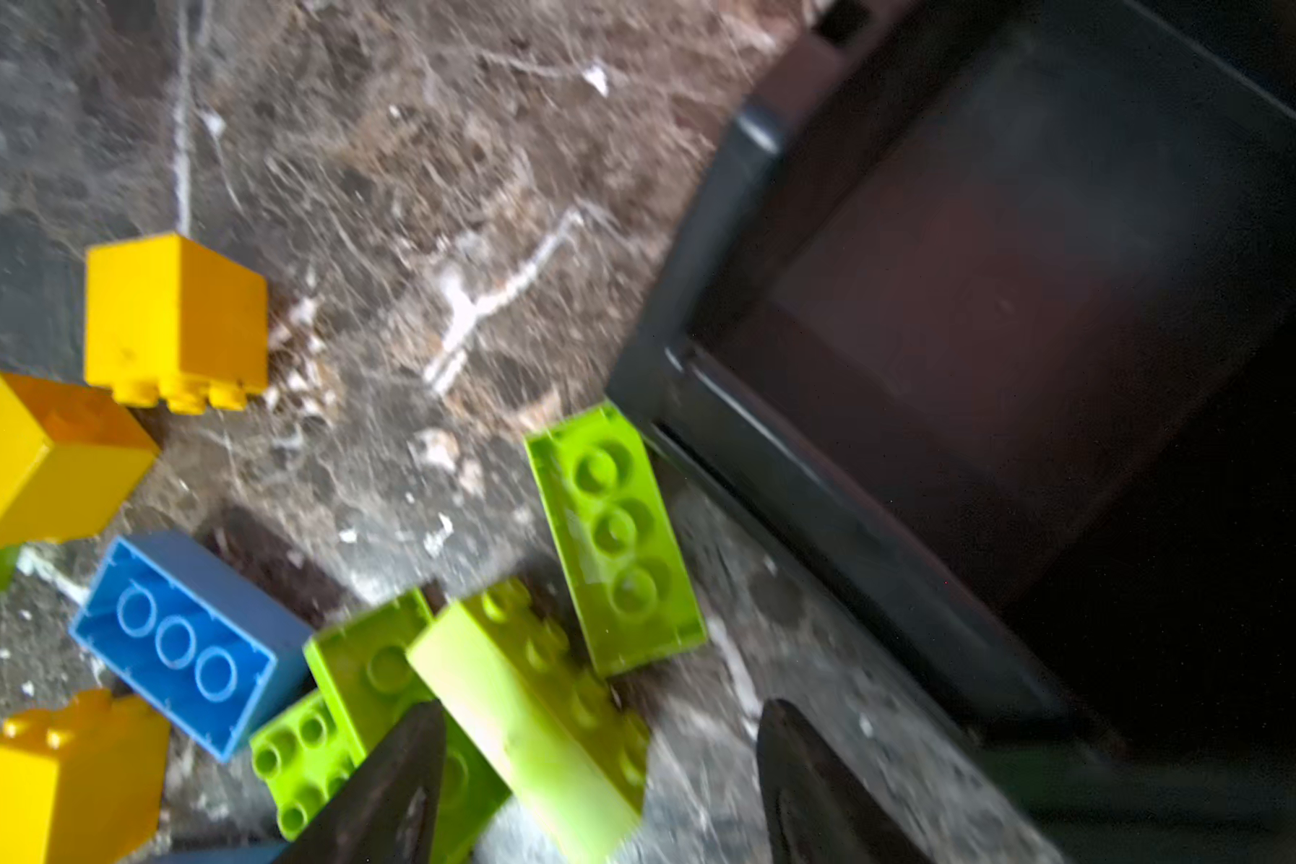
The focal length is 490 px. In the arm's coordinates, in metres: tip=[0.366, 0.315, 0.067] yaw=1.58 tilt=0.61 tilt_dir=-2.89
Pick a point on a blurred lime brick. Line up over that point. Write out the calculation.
Blurred lime brick: at (532, 714)
Spot straight below the gripper: (614, 669)
Gap right in the image ≈ -0.017 m
Gap up in the image ≈ -0.006 m
Image right, in the arm's axes = (cos(yaw), sin(yaw)) = (cos(1.58), sin(1.58)) = (-0.009, 1.000)
Image up, in the arm's axes = (-sin(yaw), cos(yaw)) = (-1.000, -0.009)
Move = gap right · image right + gap up · image up = -0.017 · (-0.009, 1.000) + (-0.006) · (-1.000, -0.009) = (0.006, -0.017) m
Goal = tip + move = (0.366, 0.315) + (0.006, -0.017) = (0.372, 0.298) m
Length of the move = √(0.006² + (-0.017)²) = 0.018 m
Already lined up (within 0.02 m)? 0.018 < 0.02, so yes
